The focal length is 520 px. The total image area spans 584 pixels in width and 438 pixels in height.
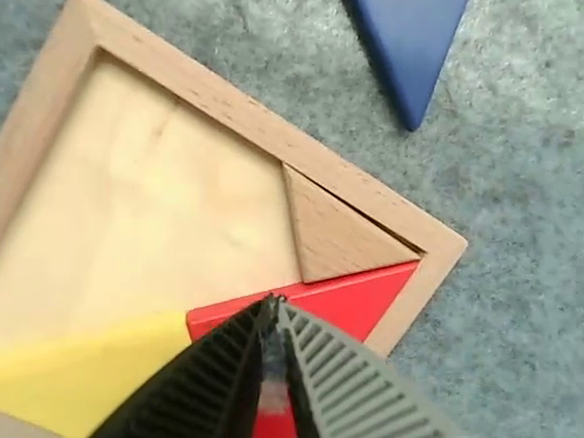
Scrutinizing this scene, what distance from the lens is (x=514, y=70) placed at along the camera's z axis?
0.147m

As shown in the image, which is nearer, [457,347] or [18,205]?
[18,205]

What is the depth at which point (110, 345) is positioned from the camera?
0.144m

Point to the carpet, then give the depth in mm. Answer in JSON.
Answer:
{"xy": [555, 190], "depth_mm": 158}

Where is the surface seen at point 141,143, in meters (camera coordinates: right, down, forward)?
(-0.039, -0.019, 0.136)

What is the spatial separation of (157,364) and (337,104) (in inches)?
3.47

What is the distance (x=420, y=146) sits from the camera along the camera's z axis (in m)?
0.149

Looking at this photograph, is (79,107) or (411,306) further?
(411,306)

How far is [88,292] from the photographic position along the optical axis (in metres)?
0.144

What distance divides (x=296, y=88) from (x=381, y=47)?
0.025 meters

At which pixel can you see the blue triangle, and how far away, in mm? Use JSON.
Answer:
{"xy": [407, 20], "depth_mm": 130}

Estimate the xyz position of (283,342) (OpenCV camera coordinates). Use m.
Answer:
(-0.002, 0.028, 0.118)

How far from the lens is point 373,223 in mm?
144

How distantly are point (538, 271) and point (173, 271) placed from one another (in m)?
0.114

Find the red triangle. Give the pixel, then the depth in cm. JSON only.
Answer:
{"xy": [367, 294], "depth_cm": 14.8}

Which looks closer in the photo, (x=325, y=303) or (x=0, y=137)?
(x=0, y=137)

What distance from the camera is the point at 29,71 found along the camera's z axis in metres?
0.130

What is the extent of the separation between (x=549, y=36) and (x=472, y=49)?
23 millimetres

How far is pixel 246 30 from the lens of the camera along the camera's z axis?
5.31 inches

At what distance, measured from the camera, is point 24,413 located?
0.477 feet
